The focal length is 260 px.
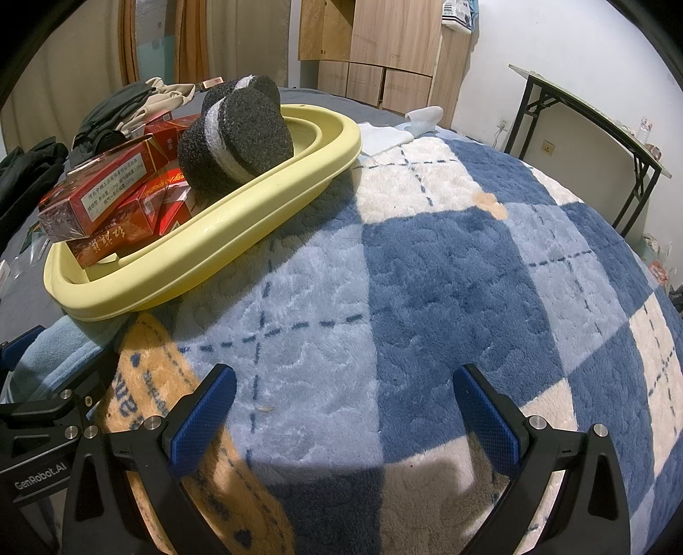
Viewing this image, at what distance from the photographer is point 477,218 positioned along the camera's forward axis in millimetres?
172

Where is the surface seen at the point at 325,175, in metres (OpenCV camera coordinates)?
(-0.011, -0.066, 0.141)

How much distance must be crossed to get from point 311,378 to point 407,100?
6.009 feet

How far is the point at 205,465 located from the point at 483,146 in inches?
14.30

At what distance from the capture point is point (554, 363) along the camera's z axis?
4.27 inches

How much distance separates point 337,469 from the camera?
3.46 inches

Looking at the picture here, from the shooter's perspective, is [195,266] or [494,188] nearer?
[195,266]

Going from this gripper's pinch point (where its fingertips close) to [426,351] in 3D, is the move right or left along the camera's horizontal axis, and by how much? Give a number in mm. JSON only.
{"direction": "right", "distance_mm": 38}

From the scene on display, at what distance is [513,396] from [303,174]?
0.158m

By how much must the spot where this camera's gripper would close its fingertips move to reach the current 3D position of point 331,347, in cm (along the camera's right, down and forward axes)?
(-0.8, -1.0, -0.9)

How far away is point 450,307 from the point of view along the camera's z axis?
132 mm

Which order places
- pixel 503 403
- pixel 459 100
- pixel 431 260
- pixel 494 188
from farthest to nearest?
pixel 459 100 → pixel 494 188 → pixel 431 260 → pixel 503 403

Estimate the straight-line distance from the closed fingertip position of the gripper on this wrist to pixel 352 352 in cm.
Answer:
1.3

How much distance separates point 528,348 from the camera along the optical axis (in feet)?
0.379

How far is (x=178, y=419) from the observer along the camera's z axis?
2.62 inches

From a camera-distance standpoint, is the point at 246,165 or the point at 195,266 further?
the point at 246,165

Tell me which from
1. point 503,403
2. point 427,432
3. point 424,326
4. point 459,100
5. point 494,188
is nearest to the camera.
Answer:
point 503,403

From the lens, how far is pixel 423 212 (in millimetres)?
174

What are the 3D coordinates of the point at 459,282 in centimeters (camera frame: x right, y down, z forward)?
(6.5, -0.4, 14.1)

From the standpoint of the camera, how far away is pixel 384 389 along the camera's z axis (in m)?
0.109

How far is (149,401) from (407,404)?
0.123 metres

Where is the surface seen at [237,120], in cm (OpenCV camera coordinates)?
(-6.4, -10.1, 12.4)

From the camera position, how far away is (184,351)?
0.370 ft

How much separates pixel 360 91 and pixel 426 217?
1.937 m

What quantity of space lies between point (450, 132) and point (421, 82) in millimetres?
1484

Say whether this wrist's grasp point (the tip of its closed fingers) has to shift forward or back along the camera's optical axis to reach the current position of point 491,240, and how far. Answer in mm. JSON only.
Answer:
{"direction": "forward", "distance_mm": 30}

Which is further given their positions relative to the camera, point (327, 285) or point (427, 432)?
point (327, 285)
